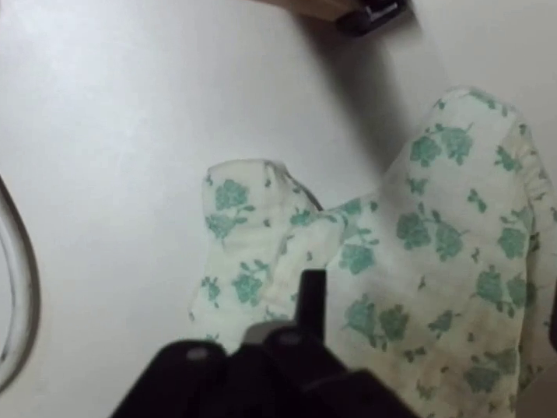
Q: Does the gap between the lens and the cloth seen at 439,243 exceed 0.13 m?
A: Yes.
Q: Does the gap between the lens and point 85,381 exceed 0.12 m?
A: Yes.
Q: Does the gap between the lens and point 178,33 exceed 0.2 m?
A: Yes.
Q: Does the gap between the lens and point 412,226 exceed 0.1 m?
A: Yes.
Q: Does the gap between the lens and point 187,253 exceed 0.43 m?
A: No.
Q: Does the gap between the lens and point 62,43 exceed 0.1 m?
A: Yes.
